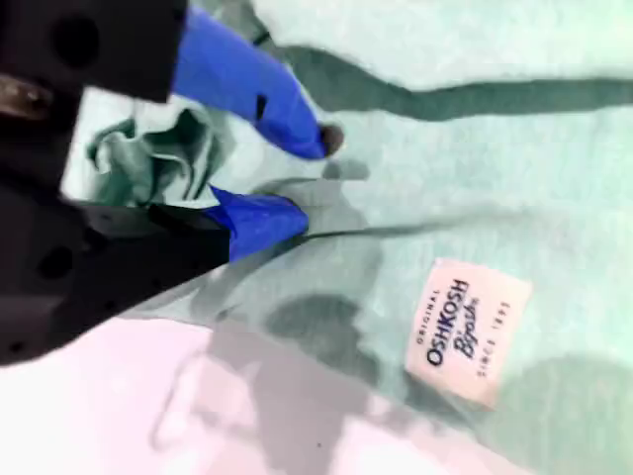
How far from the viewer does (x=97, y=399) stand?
173 millimetres

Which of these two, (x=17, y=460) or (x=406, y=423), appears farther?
(x=17, y=460)

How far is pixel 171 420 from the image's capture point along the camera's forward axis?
14.7 centimetres

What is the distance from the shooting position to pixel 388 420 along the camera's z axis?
0.105 m

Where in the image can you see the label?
(470, 332)

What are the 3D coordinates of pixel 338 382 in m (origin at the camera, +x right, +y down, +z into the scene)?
(0.000, 0.045, 0.114)

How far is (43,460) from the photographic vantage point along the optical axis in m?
0.188

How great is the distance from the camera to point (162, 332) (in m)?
0.157

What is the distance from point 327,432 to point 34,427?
6.36 inches

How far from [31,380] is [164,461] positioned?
104 millimetres

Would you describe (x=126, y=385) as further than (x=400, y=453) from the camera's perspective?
Yes

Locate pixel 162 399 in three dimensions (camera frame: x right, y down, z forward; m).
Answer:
(-0.061, 0.065, 0.151)

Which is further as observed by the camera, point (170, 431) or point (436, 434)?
point (170, 431)

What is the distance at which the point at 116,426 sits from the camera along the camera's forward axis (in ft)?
0.536

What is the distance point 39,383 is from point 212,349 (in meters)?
0.116

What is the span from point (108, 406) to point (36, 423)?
5.8 centimetres

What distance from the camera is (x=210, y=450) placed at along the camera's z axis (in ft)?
0.444

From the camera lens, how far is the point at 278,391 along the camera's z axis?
124 mm
